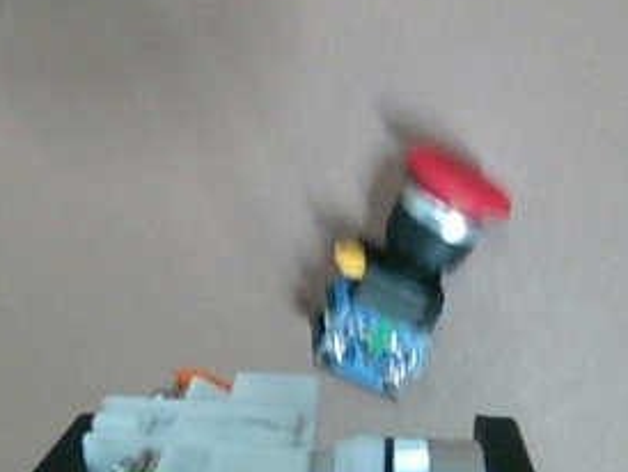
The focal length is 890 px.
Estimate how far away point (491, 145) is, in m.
0.305
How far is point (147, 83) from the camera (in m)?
0.288
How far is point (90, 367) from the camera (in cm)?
30.9
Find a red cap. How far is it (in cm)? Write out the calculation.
Location: (438, 170)
Edge pixels: (409, 155), (508, 213)
Span in the image = √((508 − 409)² + (213 − 155)²) = 115 px
Actual span ≈ 3.6 cm
Distance from the camera = focal length × actual span / span in the image = 890 × 3.6 / 115 = 27.9 cm
